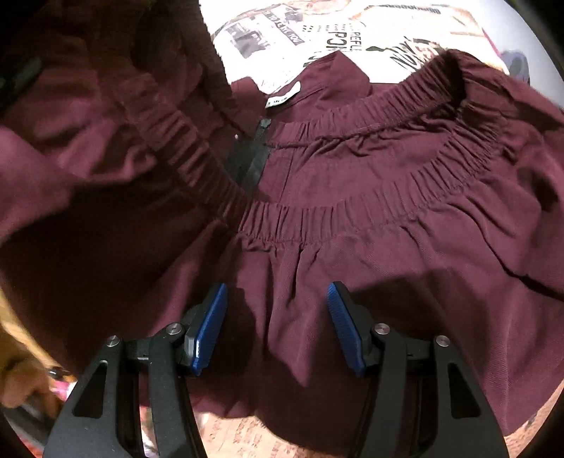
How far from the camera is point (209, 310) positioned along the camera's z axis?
8.6 cm

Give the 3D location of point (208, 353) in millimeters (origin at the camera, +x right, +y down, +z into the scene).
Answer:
(-25, 45, 71)

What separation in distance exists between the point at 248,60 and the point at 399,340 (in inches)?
18.87

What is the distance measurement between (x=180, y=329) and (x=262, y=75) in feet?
1.234

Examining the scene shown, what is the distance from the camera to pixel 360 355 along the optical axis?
0.206 ft

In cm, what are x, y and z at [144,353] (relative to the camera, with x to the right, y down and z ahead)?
(-4.8, 4.4, 6.0)

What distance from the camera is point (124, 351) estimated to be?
0.188 ft

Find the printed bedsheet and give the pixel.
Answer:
[317, 35]

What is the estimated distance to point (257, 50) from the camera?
0.328m

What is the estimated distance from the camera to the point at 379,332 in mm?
68

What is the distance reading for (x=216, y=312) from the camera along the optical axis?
0.090 m

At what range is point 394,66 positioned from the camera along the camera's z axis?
14.5 centimetres

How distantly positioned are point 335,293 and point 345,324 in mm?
21

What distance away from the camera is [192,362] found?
6.1 cm

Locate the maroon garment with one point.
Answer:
[370, 218]

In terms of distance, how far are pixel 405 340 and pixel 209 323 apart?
0.078 metres
